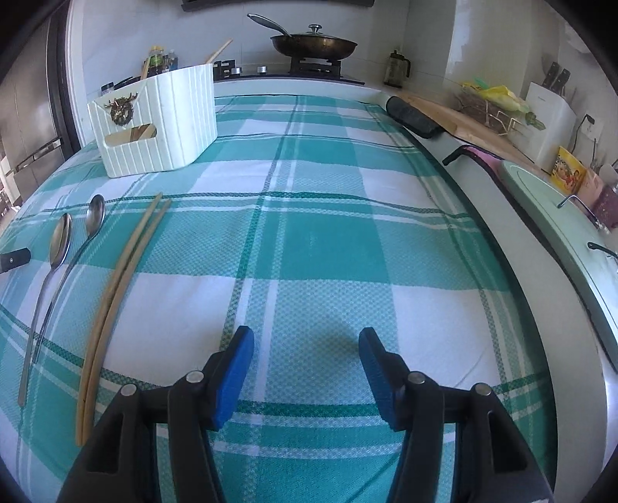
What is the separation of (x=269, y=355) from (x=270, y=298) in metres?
0.036

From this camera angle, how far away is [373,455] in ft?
0.281

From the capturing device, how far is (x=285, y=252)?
0.544ft

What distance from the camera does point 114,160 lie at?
219 millimetres

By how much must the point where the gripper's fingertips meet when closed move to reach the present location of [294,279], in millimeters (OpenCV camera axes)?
(-8, -29, 22)

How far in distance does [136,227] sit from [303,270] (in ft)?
0.510

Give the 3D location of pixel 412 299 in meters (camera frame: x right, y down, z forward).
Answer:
(0.071, 0.021, 0.145)

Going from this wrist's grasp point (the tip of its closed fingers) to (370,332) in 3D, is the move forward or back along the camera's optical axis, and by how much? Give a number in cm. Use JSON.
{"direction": "back", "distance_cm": 2.0}

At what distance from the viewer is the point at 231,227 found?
0.591ft

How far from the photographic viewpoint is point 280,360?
11.8cm

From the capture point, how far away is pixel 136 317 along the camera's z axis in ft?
0.403

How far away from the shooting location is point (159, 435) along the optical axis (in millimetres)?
82

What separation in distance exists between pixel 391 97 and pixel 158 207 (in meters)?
0.537

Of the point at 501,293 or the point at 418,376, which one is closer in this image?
the point at 418,376

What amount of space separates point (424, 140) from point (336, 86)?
36.9 centimetres

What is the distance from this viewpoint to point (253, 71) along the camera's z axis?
61.2 centimetres

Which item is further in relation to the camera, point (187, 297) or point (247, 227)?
point (247, 227)

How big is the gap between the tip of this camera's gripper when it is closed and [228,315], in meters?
0.047

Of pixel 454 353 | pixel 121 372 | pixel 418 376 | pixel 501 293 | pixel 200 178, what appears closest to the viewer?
pixel 418 376

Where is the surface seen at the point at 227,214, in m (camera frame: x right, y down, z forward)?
(-0.066, -0.045, 0.191)

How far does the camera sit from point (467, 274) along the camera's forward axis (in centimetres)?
16.0

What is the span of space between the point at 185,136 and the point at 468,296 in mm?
327

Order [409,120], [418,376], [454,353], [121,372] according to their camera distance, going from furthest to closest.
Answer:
[409,120]
[454,353]
[121,372]
[418,376]

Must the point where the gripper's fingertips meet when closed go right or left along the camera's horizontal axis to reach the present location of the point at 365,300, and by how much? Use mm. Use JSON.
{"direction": "right", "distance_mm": 37}

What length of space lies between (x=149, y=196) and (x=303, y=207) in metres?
0.167

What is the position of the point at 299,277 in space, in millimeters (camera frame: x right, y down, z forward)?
(-4, 6, 153)

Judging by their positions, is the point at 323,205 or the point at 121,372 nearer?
the point at 121,372
